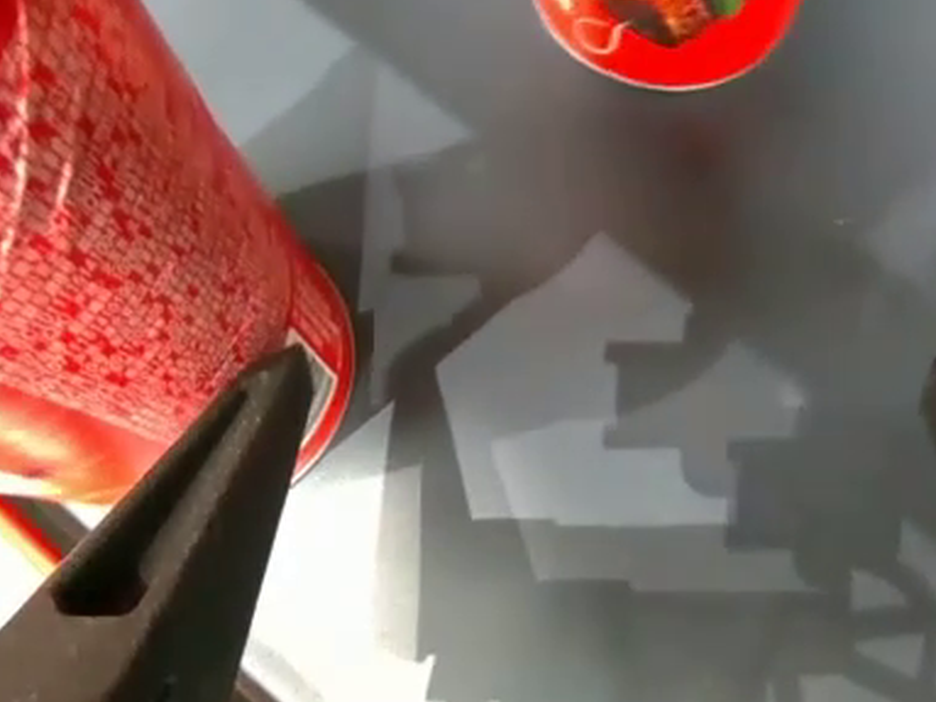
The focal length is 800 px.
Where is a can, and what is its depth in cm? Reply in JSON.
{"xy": [670, 23], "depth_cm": 18.5}
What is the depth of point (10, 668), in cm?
6.8
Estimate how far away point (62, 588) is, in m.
0.08
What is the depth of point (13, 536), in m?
0.17
